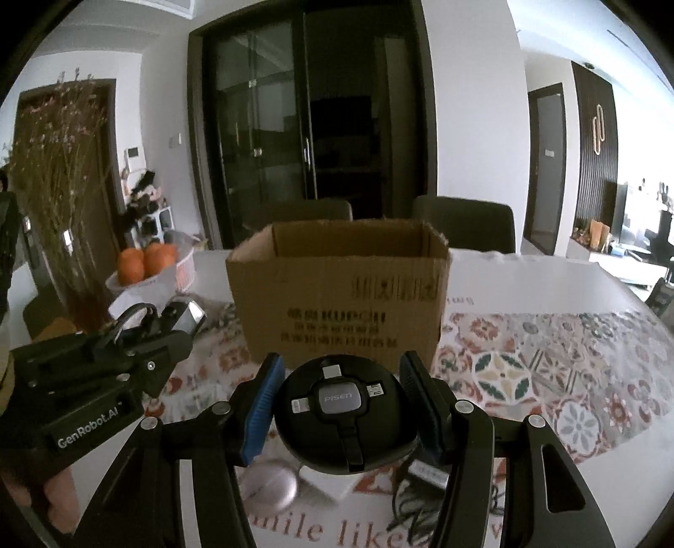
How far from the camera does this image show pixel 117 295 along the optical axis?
41.7 cm

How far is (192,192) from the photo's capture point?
60.99 inches

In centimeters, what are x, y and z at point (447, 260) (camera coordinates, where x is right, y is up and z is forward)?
(9.7, 2.7, 22.2)

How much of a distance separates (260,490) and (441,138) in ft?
5.021

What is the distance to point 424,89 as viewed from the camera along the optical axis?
1.040m

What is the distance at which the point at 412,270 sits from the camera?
22.9cm

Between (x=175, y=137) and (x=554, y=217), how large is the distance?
3.835 metres

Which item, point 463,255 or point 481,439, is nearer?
point 481,439

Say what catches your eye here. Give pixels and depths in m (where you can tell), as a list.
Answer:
- white adapter [327, 485]: 0.170 m
- round black PISEN cable hub [343, 415]
- grey oval case [270, 485]: 0.164 m
- patterned cloth [548, 380]: 0.250 m

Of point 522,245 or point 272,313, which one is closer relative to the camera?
point 272,313

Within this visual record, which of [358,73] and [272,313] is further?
[358,73]

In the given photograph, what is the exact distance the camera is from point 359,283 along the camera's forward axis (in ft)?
0.794

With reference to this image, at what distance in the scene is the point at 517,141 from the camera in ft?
3.478

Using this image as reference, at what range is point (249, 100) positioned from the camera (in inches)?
50.79

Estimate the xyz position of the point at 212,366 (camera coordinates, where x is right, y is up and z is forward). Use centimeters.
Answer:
(-18.5, -10.9, 32.9)

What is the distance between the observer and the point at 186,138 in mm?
1346

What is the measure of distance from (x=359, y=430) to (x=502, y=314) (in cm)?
41.0

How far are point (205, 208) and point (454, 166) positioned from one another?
1.631 metres
